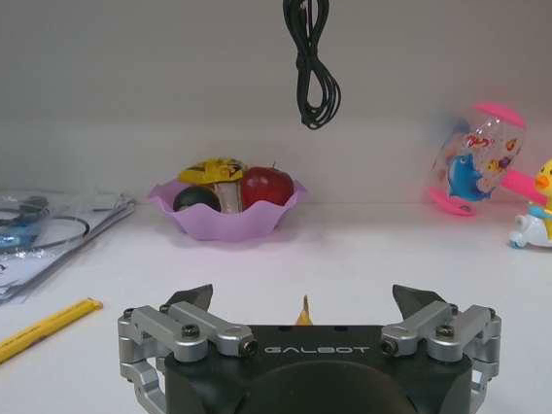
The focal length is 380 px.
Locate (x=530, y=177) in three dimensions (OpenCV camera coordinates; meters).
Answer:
(0.412, -0.048, 0.602)

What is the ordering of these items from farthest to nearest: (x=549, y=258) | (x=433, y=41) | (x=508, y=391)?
(x=433, y=41)
(x=549, y=258)
(x=508, y=391)

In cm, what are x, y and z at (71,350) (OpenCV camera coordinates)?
(-16.0, 11.2, 30.0)

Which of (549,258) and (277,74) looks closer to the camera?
(549,258)

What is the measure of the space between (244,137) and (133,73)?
0.199 m

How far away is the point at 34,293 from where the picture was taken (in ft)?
1.249

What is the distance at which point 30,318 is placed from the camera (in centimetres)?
34.2

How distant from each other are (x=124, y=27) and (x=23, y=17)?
149mm

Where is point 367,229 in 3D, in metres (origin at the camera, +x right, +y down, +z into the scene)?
(0.131, 0.033, 0.541)

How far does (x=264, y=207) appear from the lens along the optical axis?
1.529 feet

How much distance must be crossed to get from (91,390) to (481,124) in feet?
1.932

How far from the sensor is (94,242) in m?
0.498

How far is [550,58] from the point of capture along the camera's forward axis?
0.591 meters

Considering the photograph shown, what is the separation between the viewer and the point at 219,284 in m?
0.397

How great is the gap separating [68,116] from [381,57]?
51.1 centimetres

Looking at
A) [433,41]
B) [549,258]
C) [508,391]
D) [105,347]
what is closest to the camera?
[508,391]

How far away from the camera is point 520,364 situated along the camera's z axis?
0.279 metres

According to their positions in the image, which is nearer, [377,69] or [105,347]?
[105,347]

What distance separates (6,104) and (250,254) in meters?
0.482

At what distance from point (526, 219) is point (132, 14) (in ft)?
2.030

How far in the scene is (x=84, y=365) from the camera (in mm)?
284

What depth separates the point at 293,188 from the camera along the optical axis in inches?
21.35

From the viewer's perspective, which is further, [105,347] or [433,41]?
[433,41]
